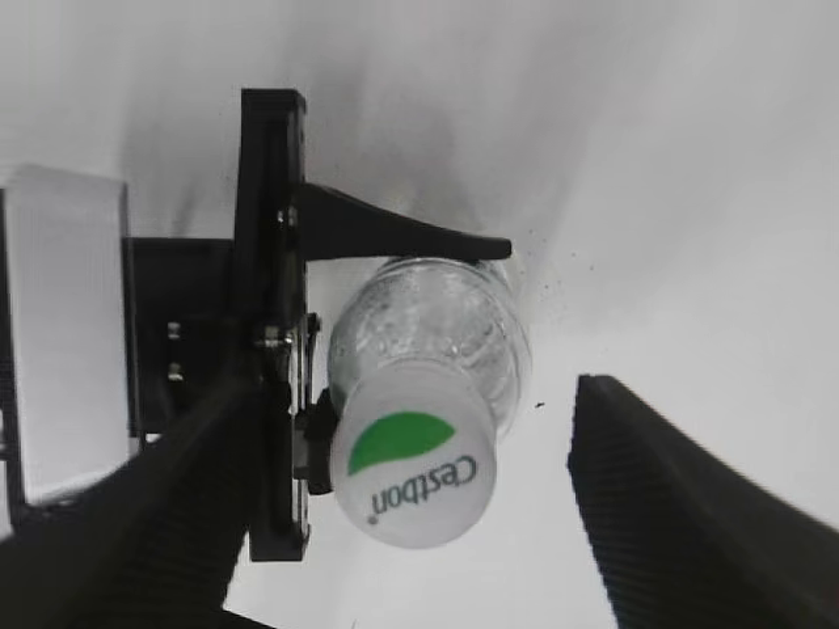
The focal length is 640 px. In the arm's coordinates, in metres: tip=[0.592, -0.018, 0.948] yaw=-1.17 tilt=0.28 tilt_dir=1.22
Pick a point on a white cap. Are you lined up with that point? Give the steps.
White cap: at (412, 465)
Going straight down, the gripper lands at: (416, 425)
Offset right in the picture ≈ -0.001 m
Offset up in the picture ≈ -0.007 m
Picture right, in the arm's axes = (cos(yaw), sin(yaw)) = (cos(-1.17), sin(-1.17)) = (0.390, -0.921)
Picture up, in the arm's axes = (-sin(yaw), cos(yaw)) = (0.921, 0.390)
Move = offset right × picture right + offset up × picture up = -0.001 × (0.390, -0.921) + (-0.007) × (0.921, 0.390) = (-0.007, -0.002) m
Goal = tip + move = (0.592, -0.018) + (-0.007, -0.002) = (0.585, -0.020) m
Distance to move = √((-0.007)² + (-0.002)²) = 0.007 m
Lined up (within 0.02 m)? 0.007 < 0.02, so yes
